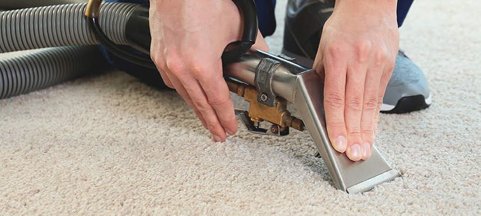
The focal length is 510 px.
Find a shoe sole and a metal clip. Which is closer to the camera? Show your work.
Shoe sole: pixel (385, 108), depth: about 63.2 cm
Metal clip: pixel (256, 127), depth: about 56.6 cm
Depths: 56.6 < 63.2
Closer: metal clip
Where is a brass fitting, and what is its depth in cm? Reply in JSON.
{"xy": [264, 109], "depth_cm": 53.8}
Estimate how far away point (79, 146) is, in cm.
56.8
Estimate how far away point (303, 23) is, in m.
0.732
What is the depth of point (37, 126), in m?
0.612
